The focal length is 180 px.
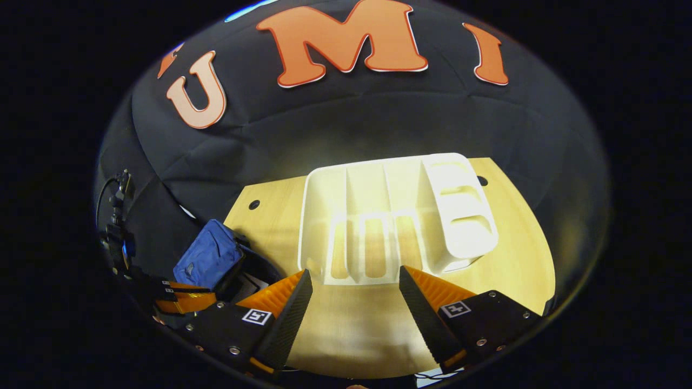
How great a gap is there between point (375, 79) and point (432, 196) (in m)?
0.314

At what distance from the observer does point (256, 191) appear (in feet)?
2.299

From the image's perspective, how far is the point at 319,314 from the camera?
30.6 centimetres

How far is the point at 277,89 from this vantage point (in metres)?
0.324

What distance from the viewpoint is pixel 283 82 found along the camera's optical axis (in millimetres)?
308

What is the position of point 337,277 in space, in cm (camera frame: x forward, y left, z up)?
(36.9, 2.1, -20.9)

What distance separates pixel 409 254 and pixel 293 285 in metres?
0.314

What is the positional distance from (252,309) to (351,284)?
323mm

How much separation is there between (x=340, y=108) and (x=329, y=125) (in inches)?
2.55

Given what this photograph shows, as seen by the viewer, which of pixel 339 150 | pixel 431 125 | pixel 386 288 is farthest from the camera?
pixel 339 150

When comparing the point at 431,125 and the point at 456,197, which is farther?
the point at 431,125

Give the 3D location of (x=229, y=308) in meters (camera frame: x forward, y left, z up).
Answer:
(0.063, 0.067, -0.071)

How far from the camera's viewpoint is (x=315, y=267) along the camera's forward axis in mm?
349

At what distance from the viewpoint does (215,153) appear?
0.485 metres

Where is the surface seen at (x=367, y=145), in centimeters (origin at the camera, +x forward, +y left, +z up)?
(49.6, -6.2, 18.0)

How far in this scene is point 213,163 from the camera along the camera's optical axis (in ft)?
1.668

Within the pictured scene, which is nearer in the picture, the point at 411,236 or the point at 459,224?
the point at 459,224

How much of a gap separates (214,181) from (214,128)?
0.258 metres

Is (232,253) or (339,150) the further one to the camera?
(339,150)

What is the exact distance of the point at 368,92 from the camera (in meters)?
0.337

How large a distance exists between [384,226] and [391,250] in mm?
77

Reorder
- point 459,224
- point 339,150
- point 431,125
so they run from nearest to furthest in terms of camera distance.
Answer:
point 459,224 < point 431,125 < point 339,150

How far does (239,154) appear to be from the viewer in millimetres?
527
